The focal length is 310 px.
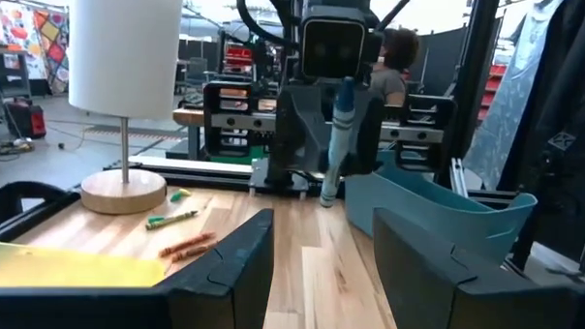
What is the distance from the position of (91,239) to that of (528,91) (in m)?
2.656

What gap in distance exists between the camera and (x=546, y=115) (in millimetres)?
1916

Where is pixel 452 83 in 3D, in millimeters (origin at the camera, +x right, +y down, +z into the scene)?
(328, -165, 635)

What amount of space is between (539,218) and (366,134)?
2.349 feet

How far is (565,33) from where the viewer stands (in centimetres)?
192.2

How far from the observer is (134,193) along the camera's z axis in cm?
55.7

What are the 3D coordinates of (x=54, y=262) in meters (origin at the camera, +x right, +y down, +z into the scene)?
(-0.245, 0.101, 0.322)

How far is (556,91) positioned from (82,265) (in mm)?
2446

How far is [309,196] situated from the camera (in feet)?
2.275

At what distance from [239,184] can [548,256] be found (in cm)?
244.3

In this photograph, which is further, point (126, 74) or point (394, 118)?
point (126, 74)

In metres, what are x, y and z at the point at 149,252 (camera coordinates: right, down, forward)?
(-0.203, 0.125, 0.445)

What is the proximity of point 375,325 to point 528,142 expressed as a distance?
94.94 inches

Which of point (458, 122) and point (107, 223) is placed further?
point (458, 122)

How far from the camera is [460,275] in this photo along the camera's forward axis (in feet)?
0.199

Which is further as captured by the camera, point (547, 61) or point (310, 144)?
point (547, 61)

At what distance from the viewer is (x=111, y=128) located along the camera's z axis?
15.121 feet

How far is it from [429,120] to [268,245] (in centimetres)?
19.2

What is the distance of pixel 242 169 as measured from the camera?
2.597ft

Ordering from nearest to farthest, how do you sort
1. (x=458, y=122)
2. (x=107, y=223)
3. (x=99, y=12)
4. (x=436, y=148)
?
(x=436, y=148)
(x=99, y=12)
(x=107, y=223)
(x=458, y=122)

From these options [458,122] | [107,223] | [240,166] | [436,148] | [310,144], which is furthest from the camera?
[240,166]

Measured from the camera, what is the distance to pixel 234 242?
78 millimetres

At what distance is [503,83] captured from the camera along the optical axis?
8.677 ft
